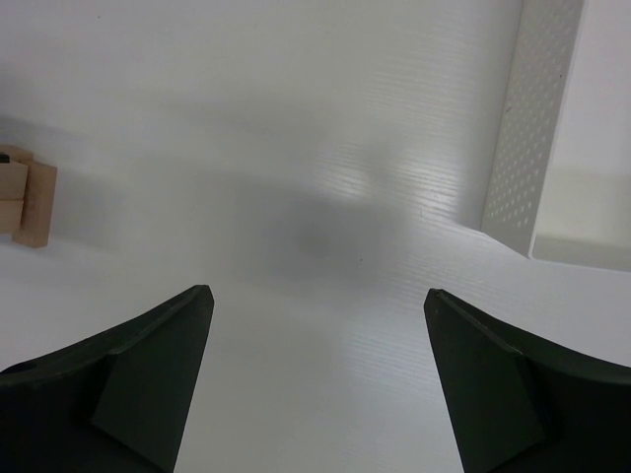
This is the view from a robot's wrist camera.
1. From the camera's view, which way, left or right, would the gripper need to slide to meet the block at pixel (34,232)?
Left
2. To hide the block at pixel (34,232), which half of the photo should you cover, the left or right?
Left
